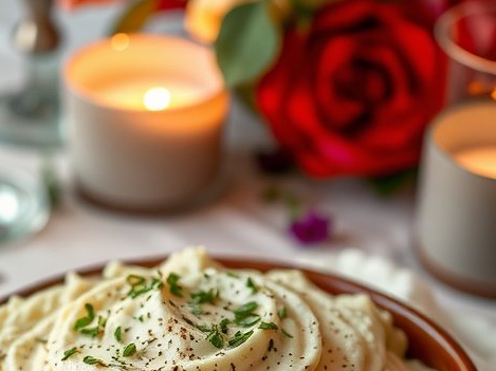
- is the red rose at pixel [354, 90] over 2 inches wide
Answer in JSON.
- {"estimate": true}
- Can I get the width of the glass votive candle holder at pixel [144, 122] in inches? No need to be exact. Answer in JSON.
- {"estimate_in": 3}
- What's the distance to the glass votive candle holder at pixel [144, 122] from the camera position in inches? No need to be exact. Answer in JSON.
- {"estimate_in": 31}
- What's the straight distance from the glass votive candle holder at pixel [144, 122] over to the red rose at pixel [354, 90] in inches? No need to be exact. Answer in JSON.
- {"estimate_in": 4}
